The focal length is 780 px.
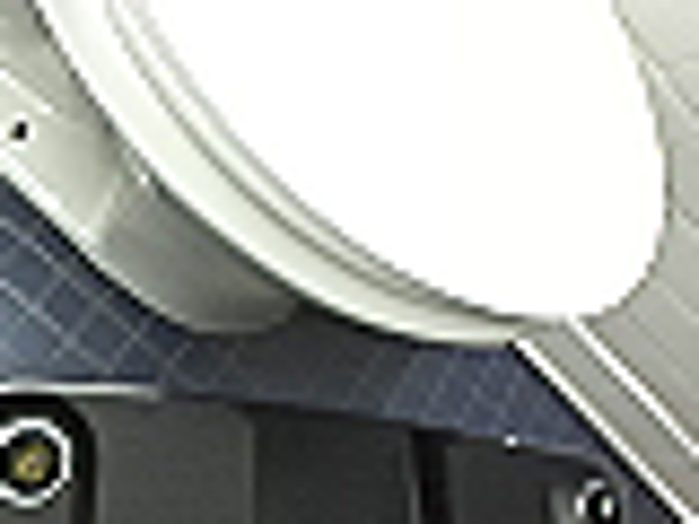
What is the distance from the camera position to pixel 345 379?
0.99 m

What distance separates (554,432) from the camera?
3.819 ft

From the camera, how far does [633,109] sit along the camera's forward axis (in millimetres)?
667

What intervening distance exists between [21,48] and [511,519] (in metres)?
0.67

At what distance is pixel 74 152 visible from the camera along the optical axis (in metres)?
0.85

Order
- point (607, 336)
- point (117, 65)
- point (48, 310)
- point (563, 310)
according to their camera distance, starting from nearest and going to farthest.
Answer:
point (117, 65)
point (563, 310)
point (48, 310)
point (607, 336)

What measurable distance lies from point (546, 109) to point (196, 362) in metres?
0.49

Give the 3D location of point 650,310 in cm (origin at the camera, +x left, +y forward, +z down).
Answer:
(-38.0, 101.7, 6.2)

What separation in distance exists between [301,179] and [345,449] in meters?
0.32

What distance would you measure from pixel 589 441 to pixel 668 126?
21.60 inches

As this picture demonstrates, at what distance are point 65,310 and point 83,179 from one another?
0.14 metres

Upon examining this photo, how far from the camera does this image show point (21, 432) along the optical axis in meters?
0.50

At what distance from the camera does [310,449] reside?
68.0cm

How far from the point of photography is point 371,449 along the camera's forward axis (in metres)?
0.71

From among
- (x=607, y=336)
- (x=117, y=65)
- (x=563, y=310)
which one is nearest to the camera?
(x=117, y=65)

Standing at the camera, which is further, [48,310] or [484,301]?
[48,310]

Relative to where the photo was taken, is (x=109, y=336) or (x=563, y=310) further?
(x=109, y=336)

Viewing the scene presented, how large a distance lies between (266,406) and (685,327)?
1.945ft

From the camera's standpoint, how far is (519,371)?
3.798 ft

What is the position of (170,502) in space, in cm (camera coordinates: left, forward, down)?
(13.1, 55.6, 17.5)

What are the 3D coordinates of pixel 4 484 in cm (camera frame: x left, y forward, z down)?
(22.5, 49.0, 14.5)

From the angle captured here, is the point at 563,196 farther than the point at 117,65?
Yes

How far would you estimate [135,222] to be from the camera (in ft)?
2.62
